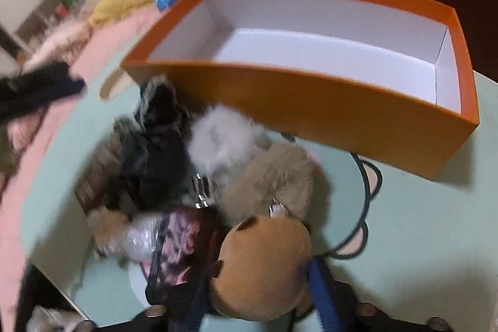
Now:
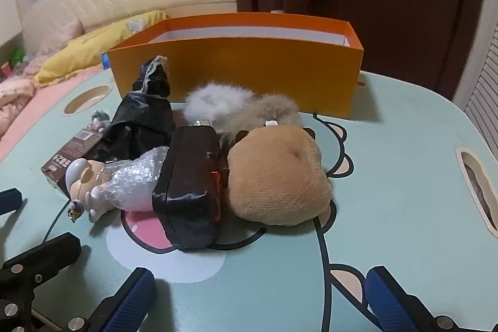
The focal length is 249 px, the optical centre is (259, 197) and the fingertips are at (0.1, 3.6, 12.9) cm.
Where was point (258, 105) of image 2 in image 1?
[259, 165]
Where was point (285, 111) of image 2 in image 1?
[290, 178]
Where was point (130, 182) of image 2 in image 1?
[136, 245]
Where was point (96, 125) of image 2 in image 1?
[114, 142]
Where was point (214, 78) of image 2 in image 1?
[225, 97]
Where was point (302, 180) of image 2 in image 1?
[276, 292]
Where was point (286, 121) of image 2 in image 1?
[287, 196]
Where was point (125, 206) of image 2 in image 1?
[136, 259]
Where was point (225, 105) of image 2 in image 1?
[227, 152]
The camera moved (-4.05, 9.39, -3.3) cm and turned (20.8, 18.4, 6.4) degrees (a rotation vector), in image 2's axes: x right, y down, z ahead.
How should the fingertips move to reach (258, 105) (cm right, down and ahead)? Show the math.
In image 1: (259, 165)
Lens distortion: small
With the camera's turn undone = (259, 165) rotated by (-20.8, -18.4, -6.4) degrees = (176, 263)
Disparity in y = 263 − 105 = 158 px
Pixels from centre = 263 − 197 = 66 px
Depth = (focal length × move down − pixels from centre × move ahead) / disparity = (249 × 9.39 − 66 × (-3.3)) / 158 = (2338.11 − (-217.8)) / 158 = 2555.91 / 158 = 16.2 cm
Right of the camera ≈ 0.0 cm
Down from the camera ≈ -6.3 cm
From the fingertips = (right, down, depth) − fingertips = (0.0, -6.3, 16.2) − (0.1, 3.6, 12.9) = (-0.1, -9.9, 3.3) cm
Between the fingers? no
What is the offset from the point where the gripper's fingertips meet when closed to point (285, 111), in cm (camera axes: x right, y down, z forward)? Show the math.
In image 1: (290, 178)
Lens distortion: small
With the camera's turn undone = (290, 178) rotated by (-20.8, -18.4, -6.4) degrees = (211, 273)
Disparity in y = 273 − 111 = 162 px
Pixels from centre = 273 − 197 = 76 px
Depth = (focal length × move down − pixels from centre × move ahead) / disparity = (249 × 9.39 − 76 × (-3.3)) / 162 = (2338.11 − (-250.8)) / 162 = 2588.91 / 162 = 16.0 cm
Right of the camera ≈ 1.8 cm
Down from the camera ≈ -5.8 cm
From the fingertips = (right, down, depth) − fingertips = (1.8, -5.8, 16.0) − (0.1, 3.6, 12.9) = (1.7, -9.4, 3.1) cm
Between the fingers? no
